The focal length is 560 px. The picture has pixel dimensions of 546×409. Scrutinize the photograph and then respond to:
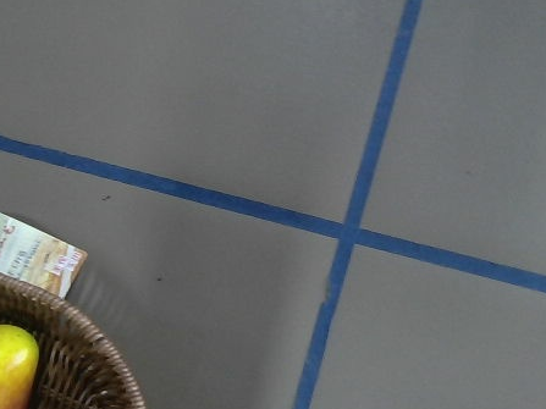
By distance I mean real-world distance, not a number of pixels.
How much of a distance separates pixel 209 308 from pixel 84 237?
0.095 metres

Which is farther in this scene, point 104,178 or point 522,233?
point 104,178

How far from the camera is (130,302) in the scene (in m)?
0.362

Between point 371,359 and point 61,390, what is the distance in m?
0.192

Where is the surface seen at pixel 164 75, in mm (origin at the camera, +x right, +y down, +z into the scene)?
(-72, -85, 371)

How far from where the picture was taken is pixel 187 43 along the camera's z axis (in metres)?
0.371

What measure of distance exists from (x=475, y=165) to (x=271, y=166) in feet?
0.408

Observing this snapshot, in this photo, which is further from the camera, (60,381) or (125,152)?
(125,152)

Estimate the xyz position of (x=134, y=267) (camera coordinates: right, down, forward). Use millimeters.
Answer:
(-90, 41, 363)

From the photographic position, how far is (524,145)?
0.349 meters

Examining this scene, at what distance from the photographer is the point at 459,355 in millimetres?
344

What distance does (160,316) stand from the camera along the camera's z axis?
1.182 feet

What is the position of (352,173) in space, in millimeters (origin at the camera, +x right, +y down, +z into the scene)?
(49, -19, 356)

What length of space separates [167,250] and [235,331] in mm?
67

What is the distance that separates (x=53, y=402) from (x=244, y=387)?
0.119m

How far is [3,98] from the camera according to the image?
379 mm

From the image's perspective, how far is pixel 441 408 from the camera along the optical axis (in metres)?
0.343

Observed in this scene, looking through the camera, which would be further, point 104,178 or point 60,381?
point 104,178

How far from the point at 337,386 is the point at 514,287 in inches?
4.80

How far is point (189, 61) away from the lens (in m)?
0.370

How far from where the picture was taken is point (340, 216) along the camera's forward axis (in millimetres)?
355
